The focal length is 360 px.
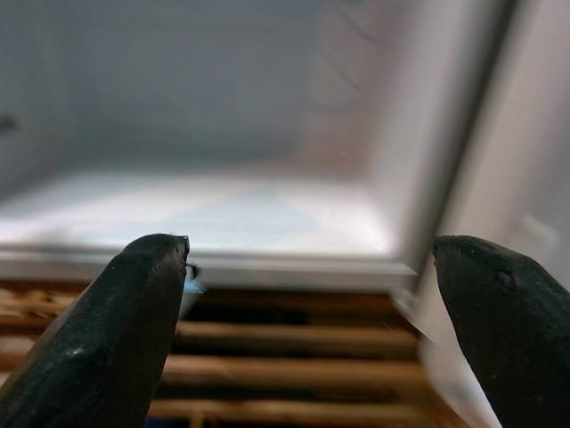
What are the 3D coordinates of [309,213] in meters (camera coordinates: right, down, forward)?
(0.024, 0.003, 0.311)

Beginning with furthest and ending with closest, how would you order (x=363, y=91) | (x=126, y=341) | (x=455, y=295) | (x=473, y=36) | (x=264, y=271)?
(x=363, y=91)
(x=264, y=271)
(x=473, y=36)
(x=455, y=295)
(x=126, y=341)

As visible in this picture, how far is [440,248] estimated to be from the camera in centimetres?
9.8

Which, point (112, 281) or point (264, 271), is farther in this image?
point (264, 271)

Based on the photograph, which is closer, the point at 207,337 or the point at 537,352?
the point at 537,352

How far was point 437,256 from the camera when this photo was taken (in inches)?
3.93

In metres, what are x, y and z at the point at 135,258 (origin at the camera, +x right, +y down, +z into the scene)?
(-0.030, 0.010, 0.074)

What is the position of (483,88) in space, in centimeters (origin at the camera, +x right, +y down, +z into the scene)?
(10.9, -6.5, 19.2)

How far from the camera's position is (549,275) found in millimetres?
70

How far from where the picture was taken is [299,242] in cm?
27.3

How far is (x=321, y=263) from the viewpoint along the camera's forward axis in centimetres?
25.8

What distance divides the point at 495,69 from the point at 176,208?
246 millimetres

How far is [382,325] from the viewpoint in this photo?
0.271m

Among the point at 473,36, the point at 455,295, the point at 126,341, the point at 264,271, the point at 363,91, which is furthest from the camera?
the point at 363,91

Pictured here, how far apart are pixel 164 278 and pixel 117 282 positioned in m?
0.014

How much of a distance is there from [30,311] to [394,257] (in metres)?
0.266

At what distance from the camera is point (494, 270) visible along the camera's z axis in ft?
0.242

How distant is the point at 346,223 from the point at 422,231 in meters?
0.064

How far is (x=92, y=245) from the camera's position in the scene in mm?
261

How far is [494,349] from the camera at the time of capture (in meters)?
0.073

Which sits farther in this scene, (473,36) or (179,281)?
(473,36)

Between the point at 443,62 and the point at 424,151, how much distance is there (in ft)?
0.195

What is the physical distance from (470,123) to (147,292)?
202mm
